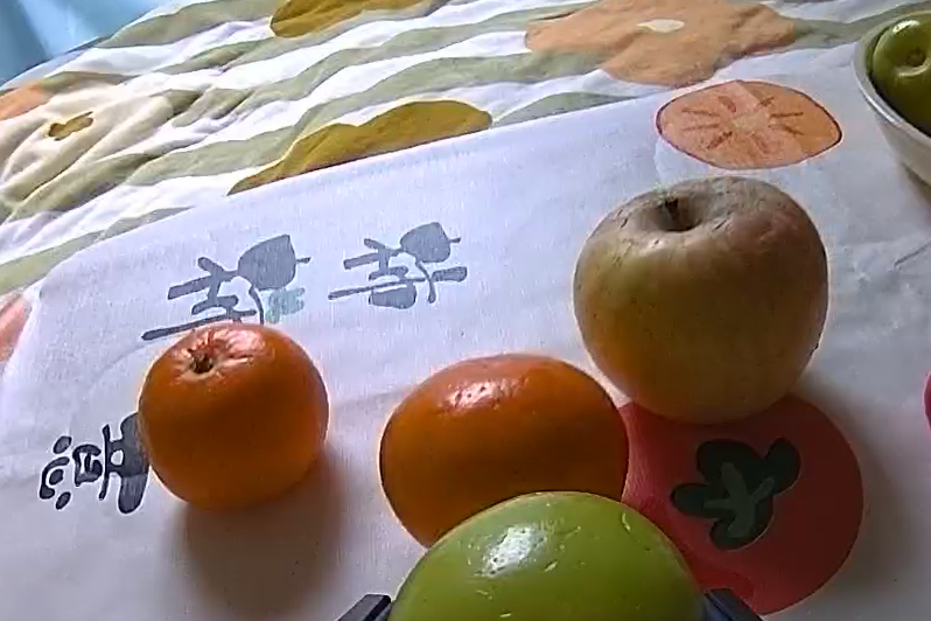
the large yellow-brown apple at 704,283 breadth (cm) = 7
